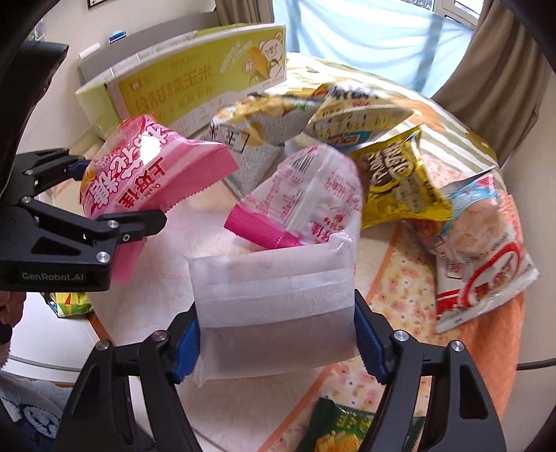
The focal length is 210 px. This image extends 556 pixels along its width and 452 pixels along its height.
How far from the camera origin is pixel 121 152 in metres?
0.10

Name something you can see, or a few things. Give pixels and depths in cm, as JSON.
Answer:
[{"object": "tablecloth", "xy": [400, 289], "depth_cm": 13.7}, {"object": "translucent pouch", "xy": [275, 299], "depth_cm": 9.0}, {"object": "box", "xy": [195, 87], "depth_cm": 18.2}]

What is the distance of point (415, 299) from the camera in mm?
132

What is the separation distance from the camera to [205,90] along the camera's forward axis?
0.643 feet

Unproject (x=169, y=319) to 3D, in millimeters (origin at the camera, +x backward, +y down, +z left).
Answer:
(-123, 56, 74)

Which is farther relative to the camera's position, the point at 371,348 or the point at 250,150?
the point at 250,150

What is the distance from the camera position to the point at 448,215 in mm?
110

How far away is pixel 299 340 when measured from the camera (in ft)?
0.29

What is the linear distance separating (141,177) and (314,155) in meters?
0.10

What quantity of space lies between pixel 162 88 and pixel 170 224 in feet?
0.46

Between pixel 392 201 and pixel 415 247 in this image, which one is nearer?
pixel 392 201

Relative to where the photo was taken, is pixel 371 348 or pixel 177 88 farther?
pixel 177 88

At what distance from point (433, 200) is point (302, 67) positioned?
39.90 inches

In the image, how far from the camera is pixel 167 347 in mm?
67

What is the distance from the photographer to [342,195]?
126 mm

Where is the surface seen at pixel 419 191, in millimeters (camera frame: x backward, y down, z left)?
(-117, -30, -93)

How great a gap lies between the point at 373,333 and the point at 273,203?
0.308ft

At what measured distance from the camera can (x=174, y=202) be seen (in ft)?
0.40
